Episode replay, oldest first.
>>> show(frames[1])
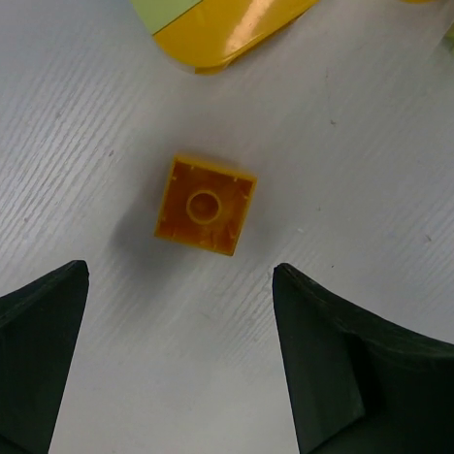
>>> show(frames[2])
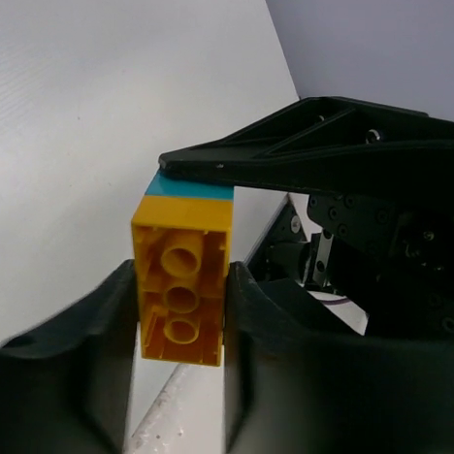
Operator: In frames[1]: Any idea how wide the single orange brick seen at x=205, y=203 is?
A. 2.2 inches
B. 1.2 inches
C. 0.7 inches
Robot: B. 1.2 inches
